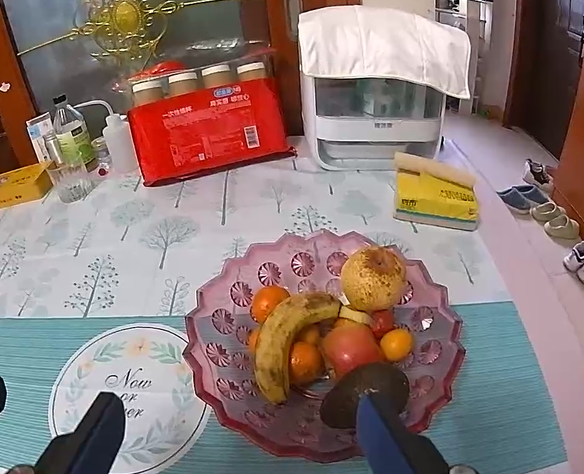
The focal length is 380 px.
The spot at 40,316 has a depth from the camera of 18.0 inches.
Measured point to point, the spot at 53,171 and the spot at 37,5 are 17.2 inches apart.
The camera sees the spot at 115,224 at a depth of 24.2 inches.
